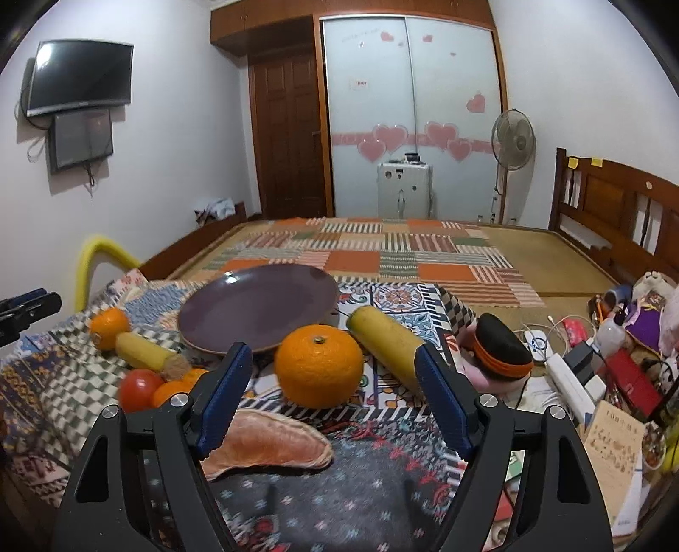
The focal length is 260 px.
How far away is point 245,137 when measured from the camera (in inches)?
99.10

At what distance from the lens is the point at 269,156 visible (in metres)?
2.604

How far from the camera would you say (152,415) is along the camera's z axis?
6.1 centimetres

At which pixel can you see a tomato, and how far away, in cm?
(137, 389), 14.7 cm

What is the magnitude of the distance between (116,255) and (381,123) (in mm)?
2060

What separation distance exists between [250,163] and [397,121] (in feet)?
5.576

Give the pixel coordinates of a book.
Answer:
[615,442]

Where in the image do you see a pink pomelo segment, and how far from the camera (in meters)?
[267, 442], 0.142 meters

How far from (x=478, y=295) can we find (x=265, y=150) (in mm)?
2684

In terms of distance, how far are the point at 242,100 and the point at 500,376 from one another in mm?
3198

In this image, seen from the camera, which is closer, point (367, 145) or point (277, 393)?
point (277, 393)

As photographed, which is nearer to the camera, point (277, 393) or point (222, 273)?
point (277, 393)

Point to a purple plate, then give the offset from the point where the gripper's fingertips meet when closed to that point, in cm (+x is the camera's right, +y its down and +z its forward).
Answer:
[259, 308], offset (-8.8, -0.4, 18.0)

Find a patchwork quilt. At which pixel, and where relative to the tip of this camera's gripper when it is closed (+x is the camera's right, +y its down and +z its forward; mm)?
(382,251), offset (185, -149, 816)

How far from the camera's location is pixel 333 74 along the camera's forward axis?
164.3 centimetres

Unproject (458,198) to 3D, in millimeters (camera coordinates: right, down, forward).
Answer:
(1054, -696, 1924)

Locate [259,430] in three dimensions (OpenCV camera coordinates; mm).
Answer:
(-47, 97, 146)

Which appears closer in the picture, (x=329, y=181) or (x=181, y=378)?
(x=181, y=378)

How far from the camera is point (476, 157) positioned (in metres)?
1.730

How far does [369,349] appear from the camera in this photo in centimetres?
22.8

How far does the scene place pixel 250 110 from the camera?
235.7cm

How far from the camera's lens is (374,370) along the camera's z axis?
220 mm
